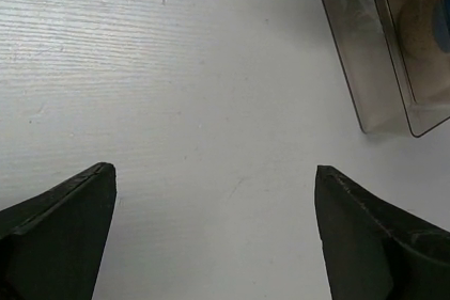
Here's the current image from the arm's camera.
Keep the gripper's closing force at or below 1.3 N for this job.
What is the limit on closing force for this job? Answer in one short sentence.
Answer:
The closing force must not go above 1.3 N.
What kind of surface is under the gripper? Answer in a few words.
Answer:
A pale, whitish tabletop
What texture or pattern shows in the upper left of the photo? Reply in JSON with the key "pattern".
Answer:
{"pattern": "fine wood-grain lines"}
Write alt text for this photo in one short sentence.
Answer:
Two dark gripper fingers reach over a mostly bare pale surface, with part of a see-through container in the top right corner.
The tray at (381, 96), left or right of the fingertips, and how much? No need to be exact. Reply in plain English.
Answer:
About 154 millimeters right, I think.
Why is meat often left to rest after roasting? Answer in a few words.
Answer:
So it keeps more juice
